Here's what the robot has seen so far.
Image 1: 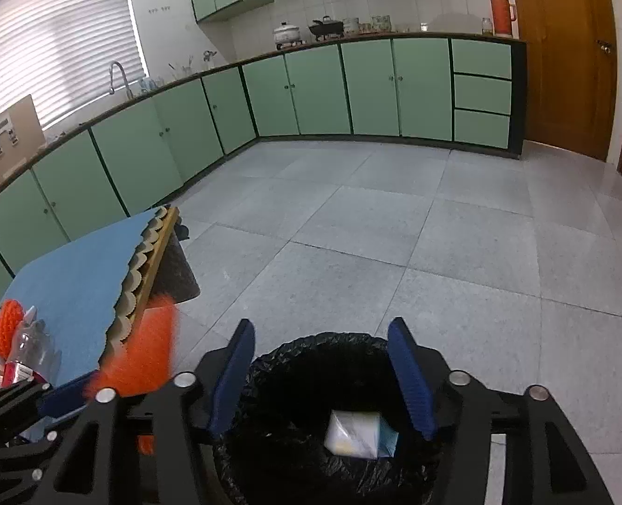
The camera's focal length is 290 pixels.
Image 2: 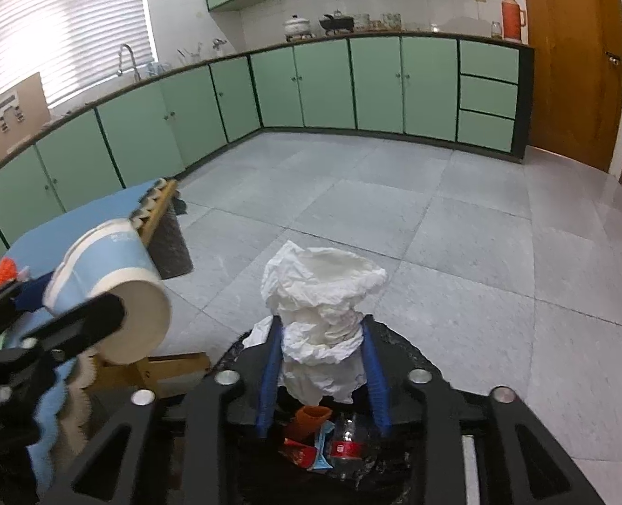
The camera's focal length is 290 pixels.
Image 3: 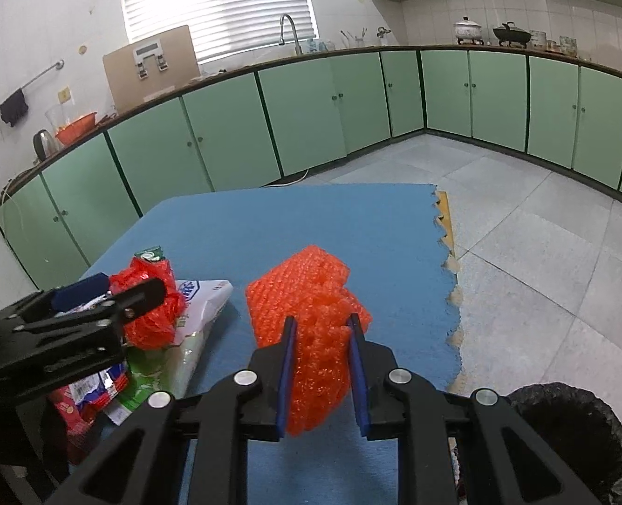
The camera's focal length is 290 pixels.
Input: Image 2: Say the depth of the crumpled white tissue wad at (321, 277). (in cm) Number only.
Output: 11.0
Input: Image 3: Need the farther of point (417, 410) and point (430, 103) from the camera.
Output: point (430, 103)
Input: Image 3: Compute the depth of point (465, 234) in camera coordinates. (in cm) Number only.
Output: 104.2
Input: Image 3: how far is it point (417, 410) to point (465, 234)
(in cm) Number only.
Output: 115.3
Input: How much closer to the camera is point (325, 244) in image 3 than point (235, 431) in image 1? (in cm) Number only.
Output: 5.1
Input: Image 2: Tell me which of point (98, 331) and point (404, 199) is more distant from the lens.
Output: point (404, 199)
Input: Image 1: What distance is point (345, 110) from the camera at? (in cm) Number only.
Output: 184.9
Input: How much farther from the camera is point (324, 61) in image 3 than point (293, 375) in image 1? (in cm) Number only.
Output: 102.8
